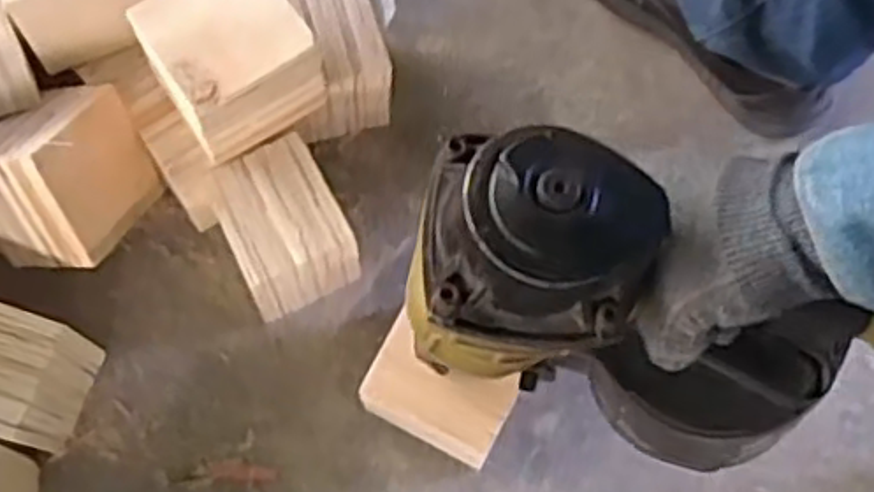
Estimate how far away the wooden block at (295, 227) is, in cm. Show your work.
Edges: (246, 153), (319, 301)
Physical span ≈ 12.0 cm
Span in the image = √((319 − 246)² + (301 − 153)²) = 165 px
Focal length ≈ 1000 px
Depth = focal length × physical span / span in the image = 1000 × 12.0 / 165 = 72.7 cm
